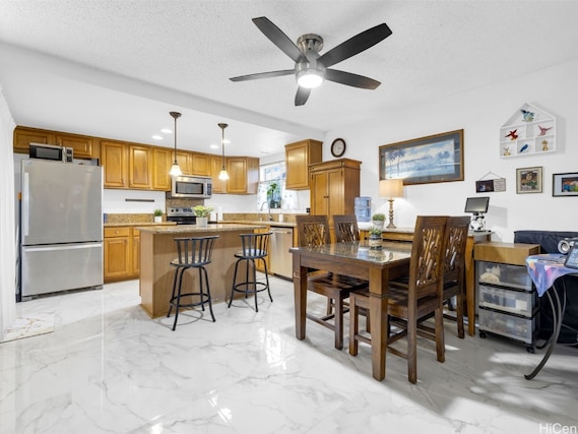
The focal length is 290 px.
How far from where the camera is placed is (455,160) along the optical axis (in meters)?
3.21

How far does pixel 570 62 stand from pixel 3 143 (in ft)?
16.3

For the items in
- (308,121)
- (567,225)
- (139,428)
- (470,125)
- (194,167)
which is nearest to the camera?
(139,428)

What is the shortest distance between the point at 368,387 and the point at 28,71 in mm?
3556

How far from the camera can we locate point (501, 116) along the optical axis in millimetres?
2887

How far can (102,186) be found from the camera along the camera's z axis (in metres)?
4.11

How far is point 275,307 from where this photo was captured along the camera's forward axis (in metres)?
3.32

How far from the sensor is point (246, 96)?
3335 mm

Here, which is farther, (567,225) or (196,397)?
(567,225)

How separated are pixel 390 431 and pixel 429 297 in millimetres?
932

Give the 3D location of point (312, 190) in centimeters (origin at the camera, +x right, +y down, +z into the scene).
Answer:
(37, -41, 453)

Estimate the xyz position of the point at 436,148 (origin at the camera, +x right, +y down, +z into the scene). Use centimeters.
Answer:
(172, -79, 337)

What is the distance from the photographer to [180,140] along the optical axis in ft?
16.0

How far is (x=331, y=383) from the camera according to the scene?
6.07 feet

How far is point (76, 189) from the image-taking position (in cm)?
393

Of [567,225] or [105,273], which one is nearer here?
[567,225]

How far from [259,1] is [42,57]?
6.41 feet

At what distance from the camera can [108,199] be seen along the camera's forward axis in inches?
195

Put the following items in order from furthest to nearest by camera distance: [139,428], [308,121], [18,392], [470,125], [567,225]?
[308,121]
[470,125]
[567,225]
[18,392]
[139,428]

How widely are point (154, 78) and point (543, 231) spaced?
12.9 ft

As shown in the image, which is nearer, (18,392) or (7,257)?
(18,392)

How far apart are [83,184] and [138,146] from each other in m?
1.23

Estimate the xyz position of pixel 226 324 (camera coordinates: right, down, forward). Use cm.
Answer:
(-60, 103, 283)
